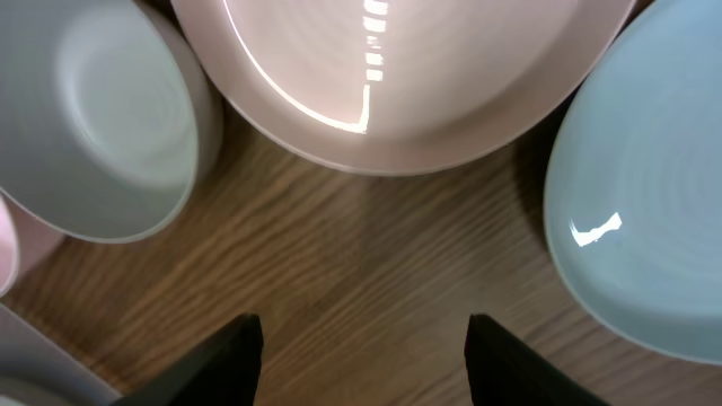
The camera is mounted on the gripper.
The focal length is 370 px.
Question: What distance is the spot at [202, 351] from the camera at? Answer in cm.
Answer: 7.1

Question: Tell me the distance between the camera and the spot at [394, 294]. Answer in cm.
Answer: 21.4

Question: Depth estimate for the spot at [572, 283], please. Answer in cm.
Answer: 17.5

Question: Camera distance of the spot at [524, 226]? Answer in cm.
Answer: 18.6

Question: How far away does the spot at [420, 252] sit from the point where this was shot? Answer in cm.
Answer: 20.1

